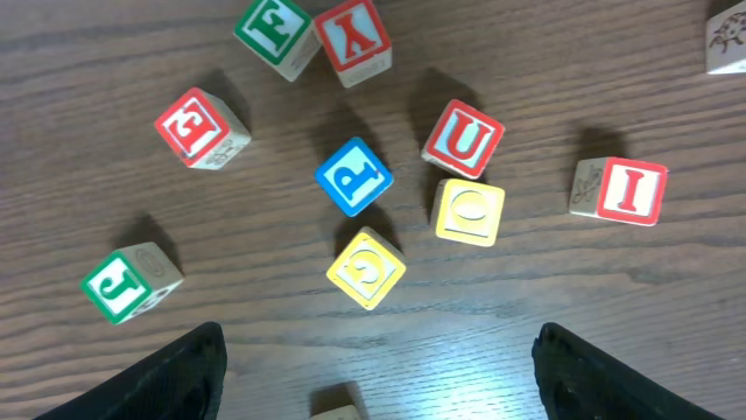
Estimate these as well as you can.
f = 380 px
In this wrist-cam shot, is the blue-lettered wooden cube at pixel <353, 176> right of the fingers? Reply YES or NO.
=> NO
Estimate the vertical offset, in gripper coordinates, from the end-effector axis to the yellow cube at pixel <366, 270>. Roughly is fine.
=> 4 centimetres down
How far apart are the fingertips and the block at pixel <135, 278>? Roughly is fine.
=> 16 centimetres
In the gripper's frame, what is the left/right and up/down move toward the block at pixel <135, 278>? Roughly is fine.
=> 13 centimetres left, 5 centimetres down
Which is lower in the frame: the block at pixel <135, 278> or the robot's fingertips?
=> the robot's fingertips
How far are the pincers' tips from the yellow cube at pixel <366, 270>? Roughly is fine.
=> 10 centimetres
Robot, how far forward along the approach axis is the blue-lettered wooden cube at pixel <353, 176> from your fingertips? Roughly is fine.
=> 11 centimetres
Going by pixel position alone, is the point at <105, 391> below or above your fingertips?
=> below
